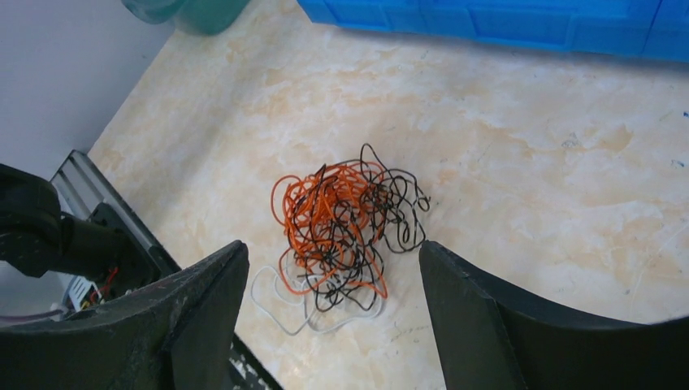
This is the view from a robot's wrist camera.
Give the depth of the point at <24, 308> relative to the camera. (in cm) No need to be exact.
About 49 centimetres.
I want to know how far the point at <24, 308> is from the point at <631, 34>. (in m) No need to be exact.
They're about 0.73 metres apart.
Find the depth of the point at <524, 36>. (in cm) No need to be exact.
The camera is 25 centimetres from the point at <524, 36>.
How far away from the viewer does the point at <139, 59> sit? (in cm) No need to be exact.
I'd say 64 centimetres.
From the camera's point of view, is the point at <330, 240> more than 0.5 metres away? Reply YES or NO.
NO
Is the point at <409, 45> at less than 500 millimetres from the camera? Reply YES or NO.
YES
